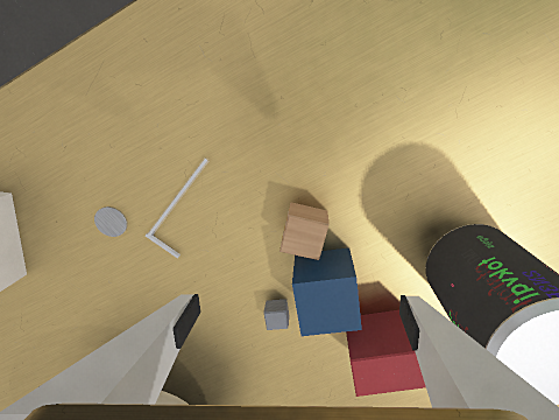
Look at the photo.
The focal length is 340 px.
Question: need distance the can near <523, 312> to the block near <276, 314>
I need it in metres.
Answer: Around 0.179 metres.

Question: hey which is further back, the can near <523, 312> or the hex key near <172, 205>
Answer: The hex key, I'd say.

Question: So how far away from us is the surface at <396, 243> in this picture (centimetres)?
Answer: Around 27.2 centimetres.

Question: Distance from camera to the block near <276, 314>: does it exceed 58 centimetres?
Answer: No.

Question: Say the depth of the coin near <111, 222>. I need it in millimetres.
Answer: It's 286 millimetres away.

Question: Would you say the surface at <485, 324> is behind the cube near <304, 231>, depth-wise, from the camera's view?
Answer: No.

